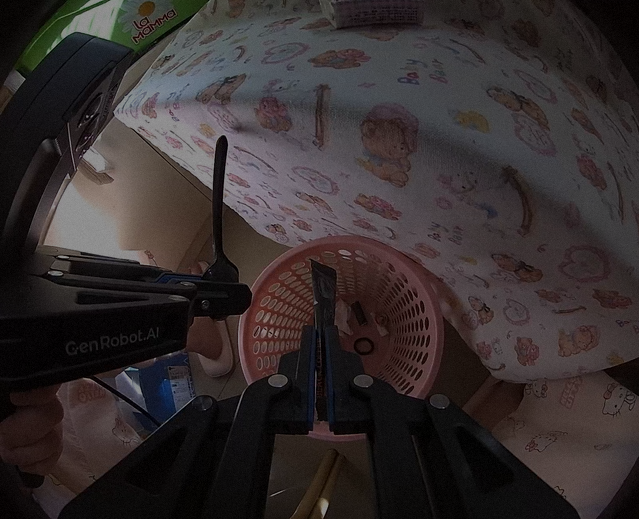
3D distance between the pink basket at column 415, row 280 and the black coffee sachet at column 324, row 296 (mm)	159
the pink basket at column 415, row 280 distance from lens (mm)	270
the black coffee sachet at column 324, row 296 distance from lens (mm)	155
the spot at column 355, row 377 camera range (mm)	80
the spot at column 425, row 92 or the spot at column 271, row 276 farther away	spot at column 271, row 276
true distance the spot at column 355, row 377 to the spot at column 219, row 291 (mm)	85
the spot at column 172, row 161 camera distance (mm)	380
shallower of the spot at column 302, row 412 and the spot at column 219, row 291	spot at column 302, row 412
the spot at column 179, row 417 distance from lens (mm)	56
